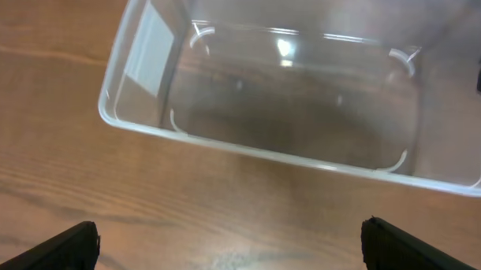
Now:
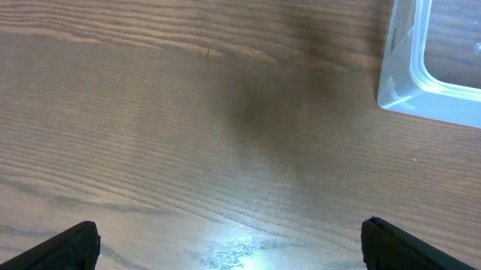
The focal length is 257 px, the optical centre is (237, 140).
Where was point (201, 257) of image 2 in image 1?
[201, 268]
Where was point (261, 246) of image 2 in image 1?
[258, 257]
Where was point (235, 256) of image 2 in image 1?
[234, 266]
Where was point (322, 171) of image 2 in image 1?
[316, 186]
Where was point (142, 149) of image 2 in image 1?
[147, 163]
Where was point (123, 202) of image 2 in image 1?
[127, 214]
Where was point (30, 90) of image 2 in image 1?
[43, 107]
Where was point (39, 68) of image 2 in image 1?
[54, 87]
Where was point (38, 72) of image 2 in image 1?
[52, 90]
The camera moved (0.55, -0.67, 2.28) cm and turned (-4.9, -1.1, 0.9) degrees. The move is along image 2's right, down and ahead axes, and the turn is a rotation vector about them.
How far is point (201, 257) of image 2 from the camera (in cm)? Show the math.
In image 1: (201, 268)
Lens distortion: small
With the camera's turn undone = (201, 268) rotated by (4.9, 1.1, -0.9) degrees = (209, 242)
Parallax in y = 242 - 257 = -15 px
Pixels from centre = 242 - 140 = 102 px
Depth = (focal length × move down - pixels from centre × move ahead) / parallax = (257 × (-0.67) - 102 × 2.28) / (-15) = (-172.19 - 232.56) / (-15) = -404.75 / (-15) = 27.0 cm
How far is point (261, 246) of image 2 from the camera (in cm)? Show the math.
In image 1: (258, 257)
Lens distortion: small
With the camera's turn undone = (258, 257) rotated by (4.9, 1.1, -0.9) degrees = (264, 231)
Parallax in y = 231 - 246 = -15 px
Pixels from centre = 231 - 140 = 91 px
Depth = (focal length × move down - pixels from centre × move ahead) / parallax = (257 × (-0.67) - 91 × 2.28) / (-15) = (-172.19 - 207.48) / (-15) = -379.67 / (-15) = 25.3 cm
